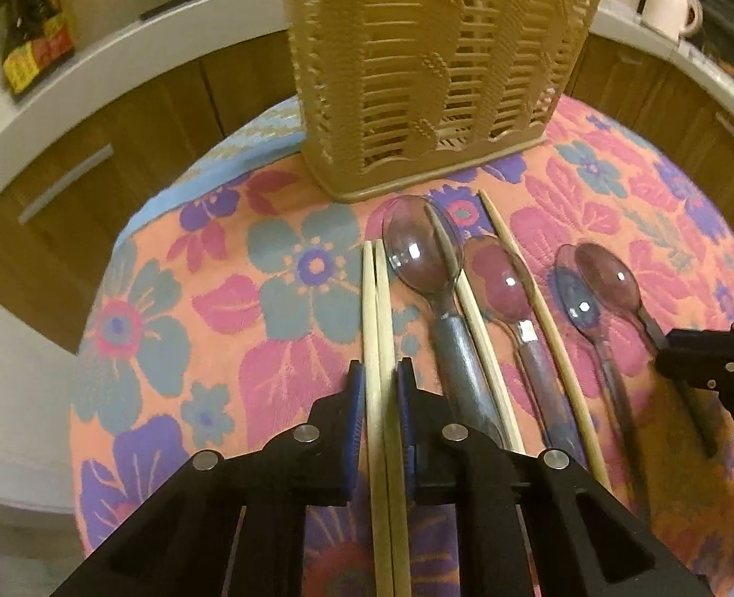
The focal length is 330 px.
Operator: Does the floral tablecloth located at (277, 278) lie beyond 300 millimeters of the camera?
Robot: nope
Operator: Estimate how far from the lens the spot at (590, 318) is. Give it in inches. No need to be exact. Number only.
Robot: 6
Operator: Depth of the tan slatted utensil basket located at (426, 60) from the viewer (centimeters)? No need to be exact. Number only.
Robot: 11
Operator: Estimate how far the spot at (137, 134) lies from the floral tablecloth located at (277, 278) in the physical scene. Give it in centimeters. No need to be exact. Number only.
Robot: 24
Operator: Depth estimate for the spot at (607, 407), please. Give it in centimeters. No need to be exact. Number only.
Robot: 12
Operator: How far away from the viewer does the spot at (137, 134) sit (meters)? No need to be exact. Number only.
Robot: 0.22
